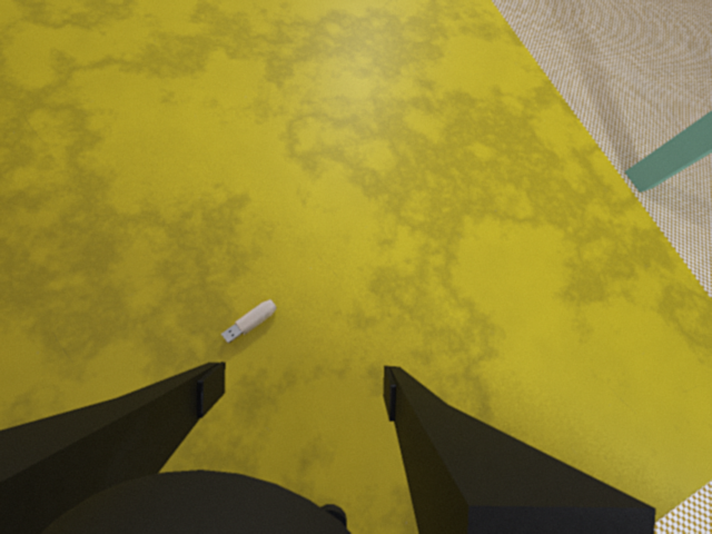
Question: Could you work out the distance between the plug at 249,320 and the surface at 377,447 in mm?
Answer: 130

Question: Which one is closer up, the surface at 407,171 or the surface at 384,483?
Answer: surface at 384,483

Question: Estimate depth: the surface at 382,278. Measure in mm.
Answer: 293

